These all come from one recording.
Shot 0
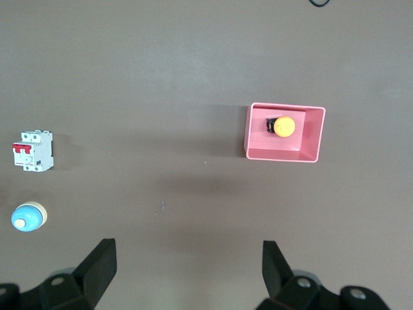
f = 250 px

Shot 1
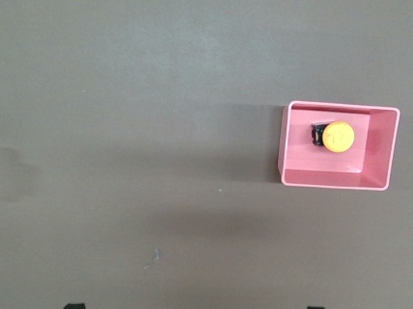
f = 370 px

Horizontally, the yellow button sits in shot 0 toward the right.
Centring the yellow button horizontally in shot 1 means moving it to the left.
